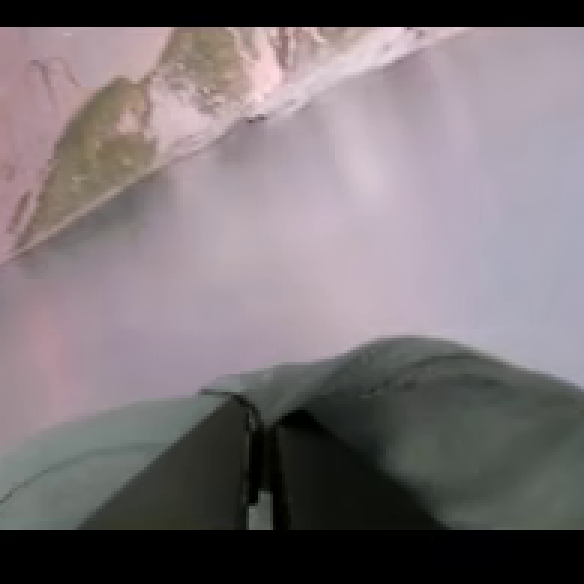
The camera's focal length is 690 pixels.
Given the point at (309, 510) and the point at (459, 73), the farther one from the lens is the point at (459, 73).
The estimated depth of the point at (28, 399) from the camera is 31 centimetres.
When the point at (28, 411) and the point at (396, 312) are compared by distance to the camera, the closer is the point at (396, 312).
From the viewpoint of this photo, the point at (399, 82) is 23 centimetres away.
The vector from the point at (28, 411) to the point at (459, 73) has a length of 23 centimetres.
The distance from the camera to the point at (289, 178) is 25 centimetres.
